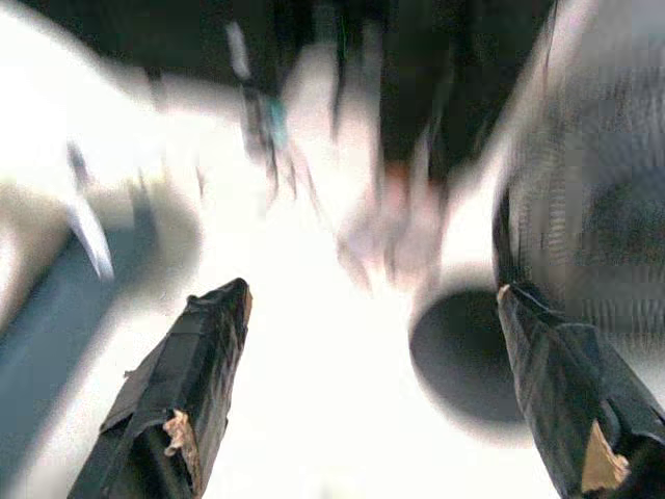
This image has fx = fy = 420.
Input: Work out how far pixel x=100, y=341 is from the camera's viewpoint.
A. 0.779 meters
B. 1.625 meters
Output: A.
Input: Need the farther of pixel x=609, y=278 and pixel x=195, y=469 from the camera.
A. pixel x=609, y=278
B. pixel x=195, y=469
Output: A.
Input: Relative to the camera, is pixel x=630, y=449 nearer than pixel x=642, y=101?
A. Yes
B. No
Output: A.
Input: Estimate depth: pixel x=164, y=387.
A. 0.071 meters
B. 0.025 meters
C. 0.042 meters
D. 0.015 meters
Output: A.
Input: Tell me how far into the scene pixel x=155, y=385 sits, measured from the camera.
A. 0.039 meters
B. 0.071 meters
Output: B.
